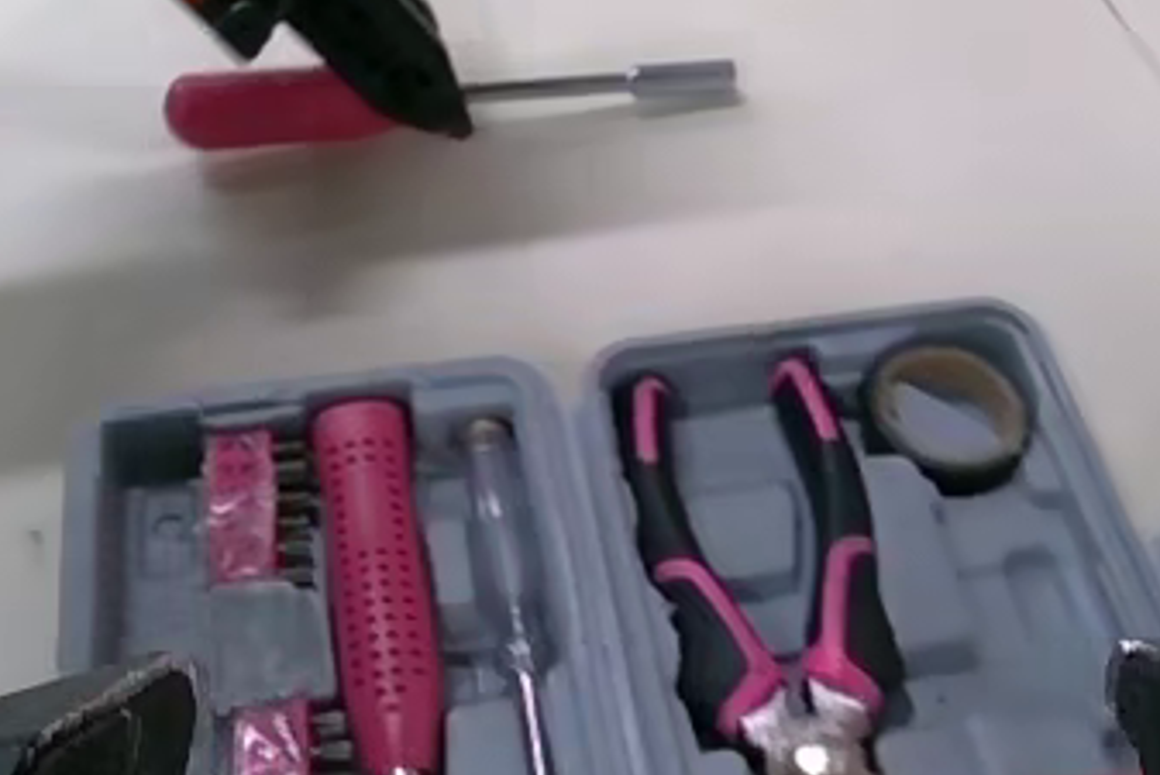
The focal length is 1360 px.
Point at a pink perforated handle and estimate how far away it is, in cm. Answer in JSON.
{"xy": [363, 442], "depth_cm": 33.4}
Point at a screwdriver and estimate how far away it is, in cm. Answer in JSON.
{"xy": [215, 108], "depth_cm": 39.9}
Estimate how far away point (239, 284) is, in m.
0.38
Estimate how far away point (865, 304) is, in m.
0.38
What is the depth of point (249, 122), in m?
0.40
